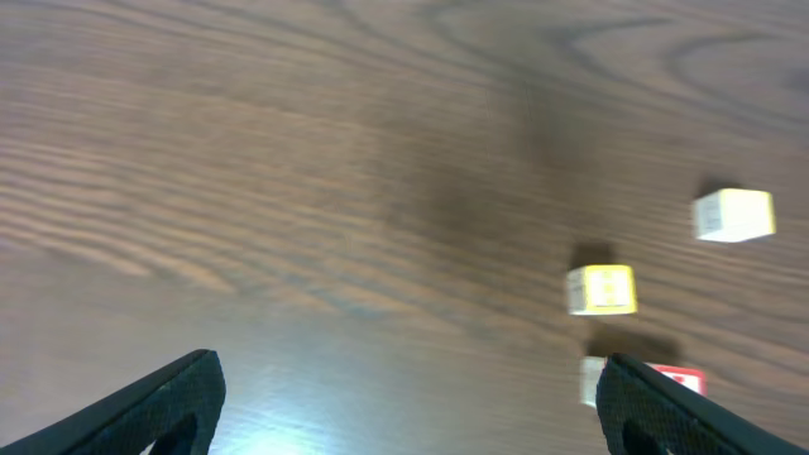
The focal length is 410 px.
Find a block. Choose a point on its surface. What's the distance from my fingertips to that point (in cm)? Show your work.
Where the fingertips would meet: pixel (403, 373), depth ≈ 9.5 cm
Block: pixel (735, 215), depth ≈ 27.1 cm
Forward = object depth - fingertip depth = 27.1 - 9.5 = 17.6 cm
Right of the fingertips ≈ 21.9 cm
Down from the fingertips ≈ -4.2 cm
Straight-line distance = √(forward² + right² + down²) = √(17.6² + 21.9² + (-4.2)²) = 28.4 cm
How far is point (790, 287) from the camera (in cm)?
29.1
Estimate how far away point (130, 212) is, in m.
0.295
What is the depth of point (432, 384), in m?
0.271
